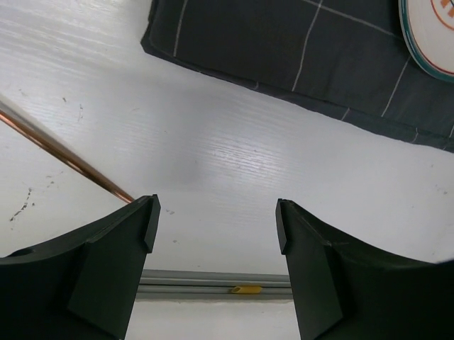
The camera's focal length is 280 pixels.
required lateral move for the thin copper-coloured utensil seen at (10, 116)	left
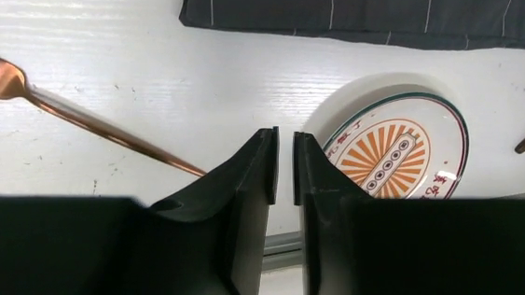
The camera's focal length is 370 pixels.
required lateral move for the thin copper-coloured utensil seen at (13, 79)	left
